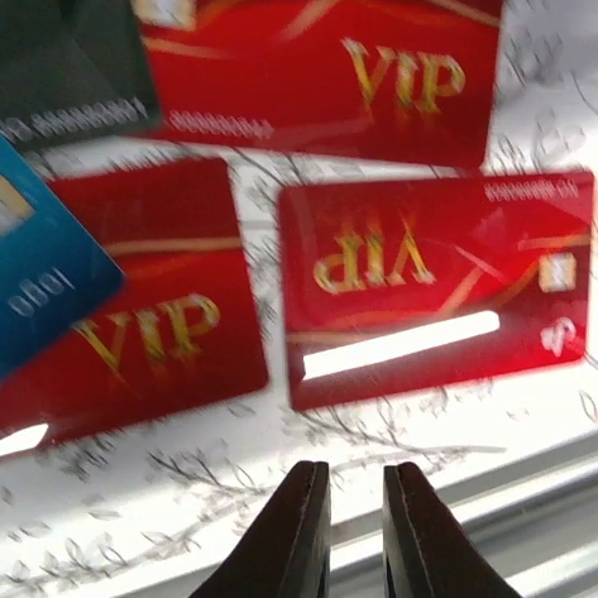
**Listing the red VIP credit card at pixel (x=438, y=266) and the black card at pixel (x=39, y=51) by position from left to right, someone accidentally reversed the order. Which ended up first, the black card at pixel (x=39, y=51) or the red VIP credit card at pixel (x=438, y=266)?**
the red VIP credit card

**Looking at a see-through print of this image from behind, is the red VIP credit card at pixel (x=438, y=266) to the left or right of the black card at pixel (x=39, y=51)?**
left

